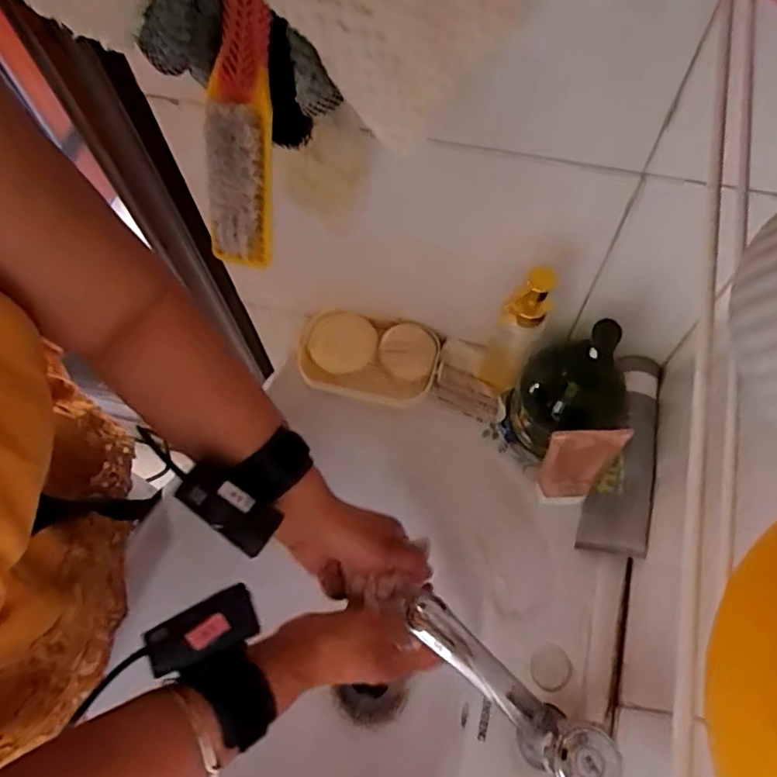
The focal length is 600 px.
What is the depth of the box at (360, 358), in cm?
57.5
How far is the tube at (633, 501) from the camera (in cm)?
51.8
